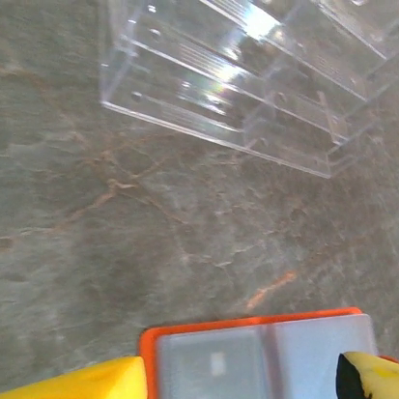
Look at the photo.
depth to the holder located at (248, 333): 20.9 cm
